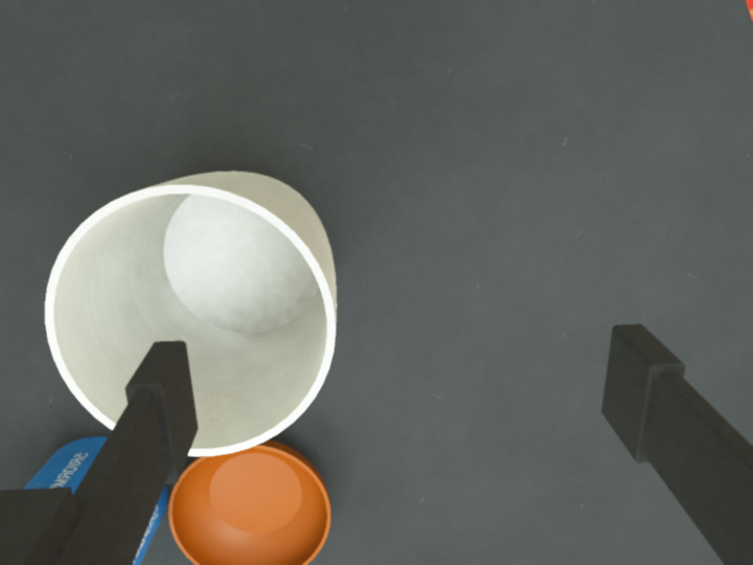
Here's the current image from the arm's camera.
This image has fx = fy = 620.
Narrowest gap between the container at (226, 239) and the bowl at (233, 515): 0.054m
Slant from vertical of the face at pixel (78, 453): 0 deg
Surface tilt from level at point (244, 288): 0 deg
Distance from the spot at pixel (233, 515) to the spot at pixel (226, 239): 0.172m
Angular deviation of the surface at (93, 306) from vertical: 1 deg
